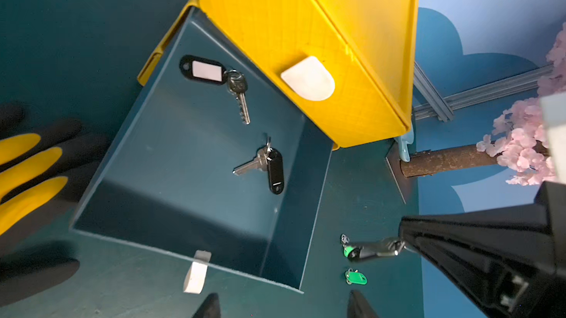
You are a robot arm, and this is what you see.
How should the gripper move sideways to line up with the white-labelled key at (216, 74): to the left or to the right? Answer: left
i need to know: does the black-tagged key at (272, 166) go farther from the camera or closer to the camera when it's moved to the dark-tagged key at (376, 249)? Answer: closer
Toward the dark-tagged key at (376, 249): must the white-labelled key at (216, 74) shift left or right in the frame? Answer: right
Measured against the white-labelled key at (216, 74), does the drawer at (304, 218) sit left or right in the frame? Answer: right
